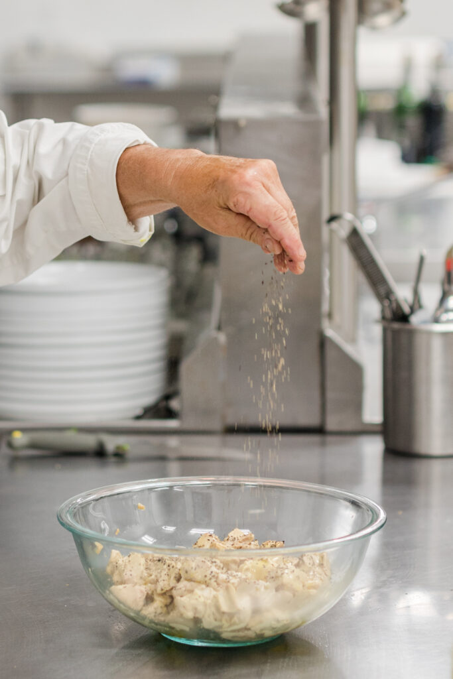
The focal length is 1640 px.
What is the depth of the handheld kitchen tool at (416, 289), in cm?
226.6
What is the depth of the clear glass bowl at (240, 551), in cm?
174.2
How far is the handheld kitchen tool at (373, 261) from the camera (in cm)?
227.8
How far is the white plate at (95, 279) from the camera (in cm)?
263.4
